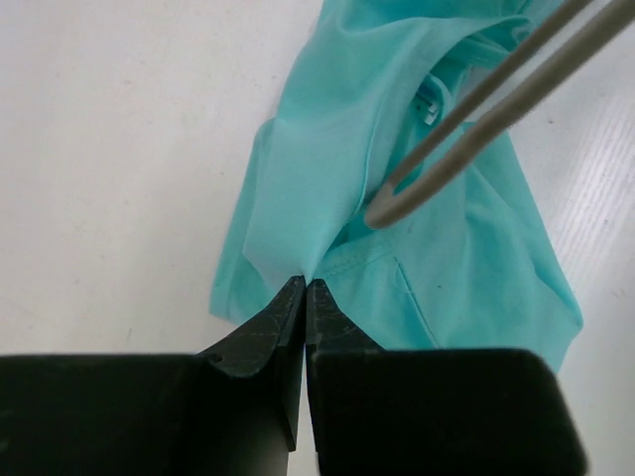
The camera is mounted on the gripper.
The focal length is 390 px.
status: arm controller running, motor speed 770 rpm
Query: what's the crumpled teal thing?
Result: a piece of fabric, maybe clothing
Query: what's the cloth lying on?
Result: a pale, whitish surface
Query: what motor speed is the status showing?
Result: the motor speed is showing as 770 rpm.
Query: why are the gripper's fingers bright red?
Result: they're not, they're black
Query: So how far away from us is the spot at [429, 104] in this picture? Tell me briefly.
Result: 234 mm, roughly.
